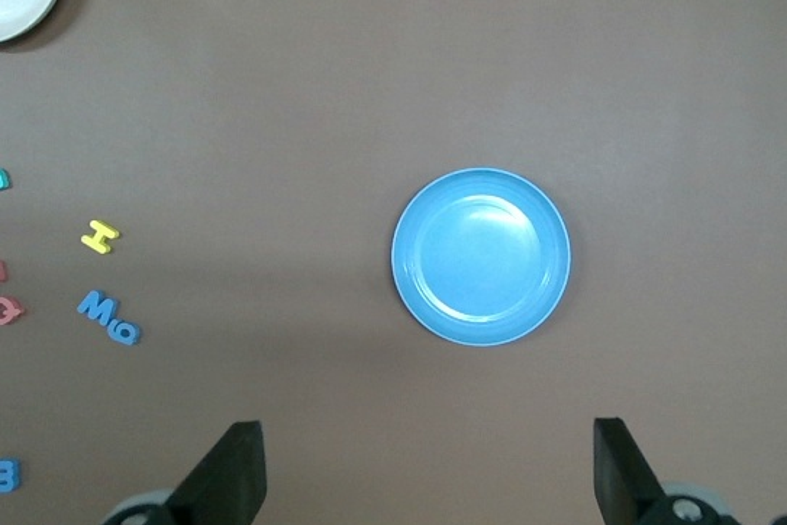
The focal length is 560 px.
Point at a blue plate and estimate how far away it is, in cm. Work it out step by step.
Position in the image: (481, 242)
Edge pixels: (392, 257), (570, 257)
Span in pixels = 570 − 392 = 178 px
Real span ≈ 19.7 cm
Depth = focal length × real span / span in pixels = 560 × 19.7 / 178 = 62.0 cm
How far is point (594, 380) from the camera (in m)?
0.643
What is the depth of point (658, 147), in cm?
63.2
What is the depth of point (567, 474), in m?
0.648
